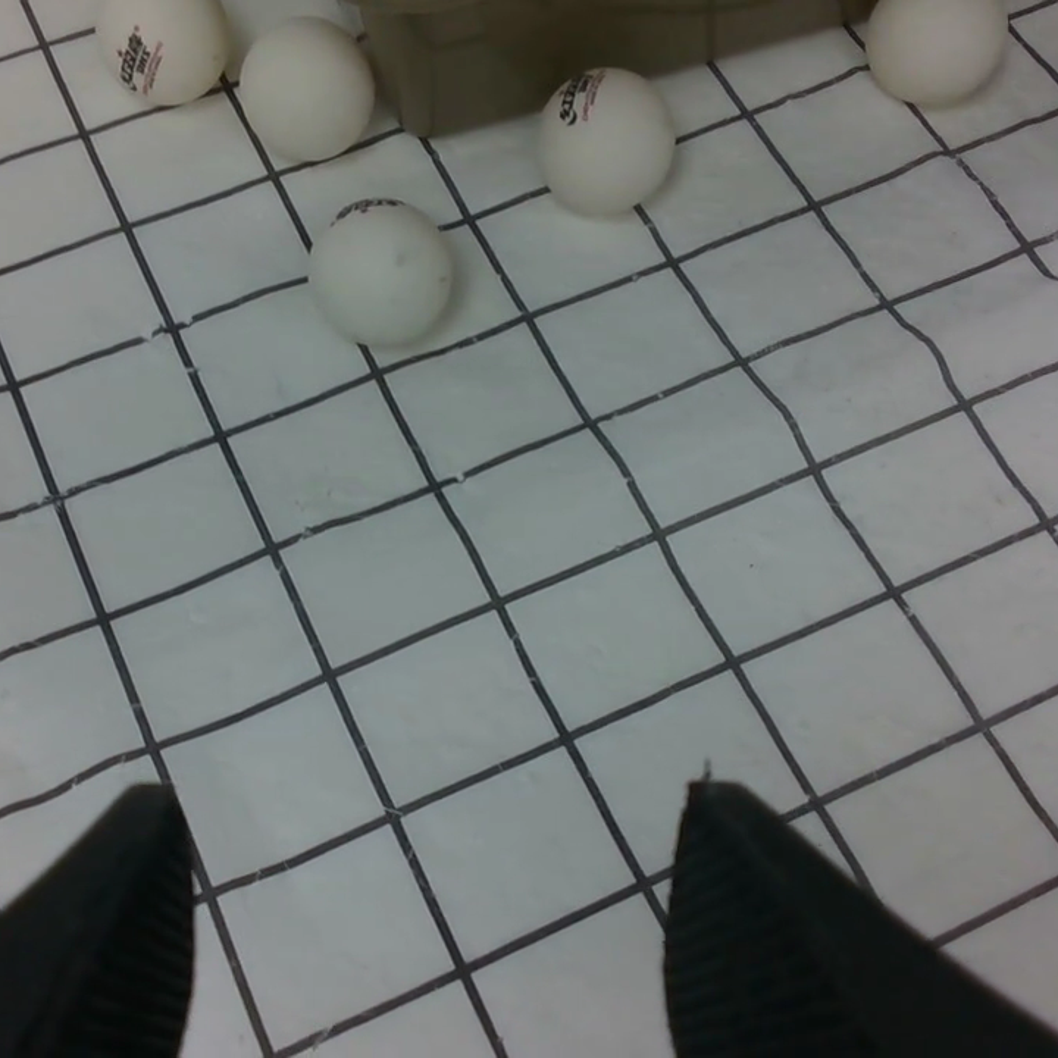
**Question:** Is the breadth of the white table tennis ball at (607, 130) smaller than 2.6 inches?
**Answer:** yep

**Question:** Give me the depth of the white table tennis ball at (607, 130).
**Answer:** 14.6 inches

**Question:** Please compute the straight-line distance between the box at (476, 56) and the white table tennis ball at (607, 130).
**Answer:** 1.7 inches

